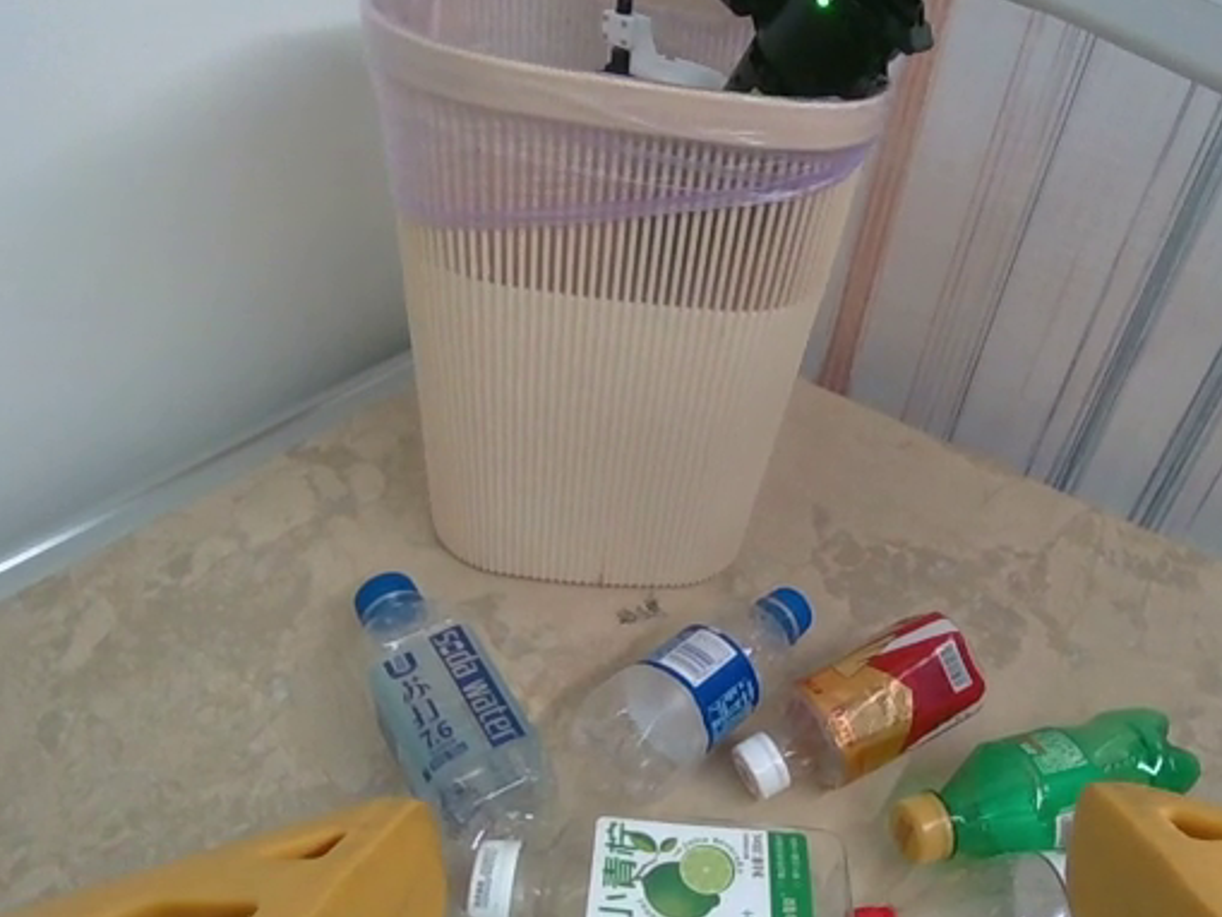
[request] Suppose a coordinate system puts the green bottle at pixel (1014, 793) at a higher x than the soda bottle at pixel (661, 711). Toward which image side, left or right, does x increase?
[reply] right
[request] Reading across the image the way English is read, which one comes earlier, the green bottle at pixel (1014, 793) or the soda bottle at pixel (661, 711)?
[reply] the soda bottle
